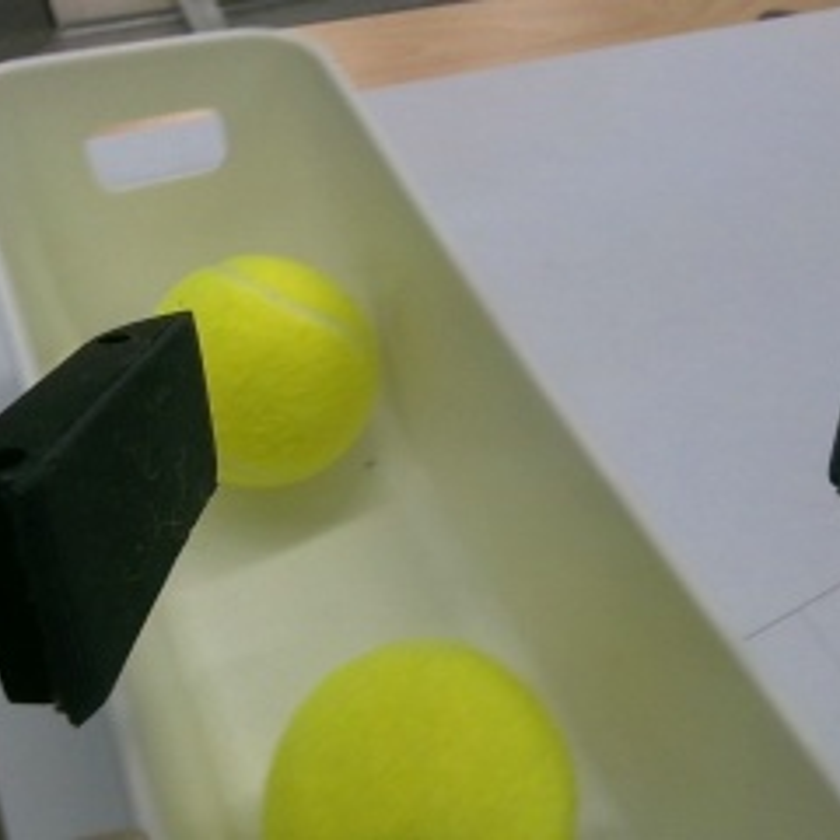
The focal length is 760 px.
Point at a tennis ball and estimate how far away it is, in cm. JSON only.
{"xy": [288, 341], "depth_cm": 20.0}
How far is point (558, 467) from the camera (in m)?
0.160
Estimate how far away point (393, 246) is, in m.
0.205
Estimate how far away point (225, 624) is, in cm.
21.4
